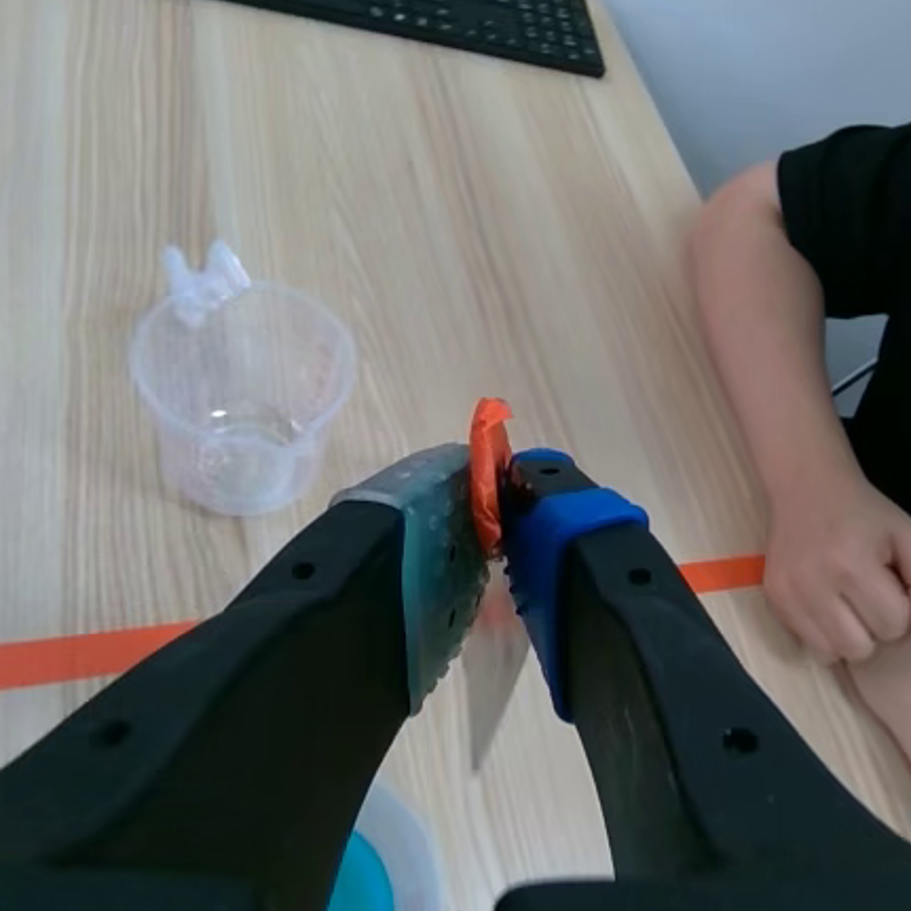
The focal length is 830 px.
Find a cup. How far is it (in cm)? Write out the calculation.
Location: (239, 360)
Edges: (186, 497), (273, 284)
Apparent size = √((273 − 186)² + (497 − 284)²) = 230 px
True size ≈ 11.0 cm
Distance from the camera = focal length × true size / apparent size = 830 × 11.0 / 230 = 39.7 cm
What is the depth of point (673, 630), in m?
0.080
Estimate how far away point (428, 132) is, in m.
0.626
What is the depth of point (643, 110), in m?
0.750
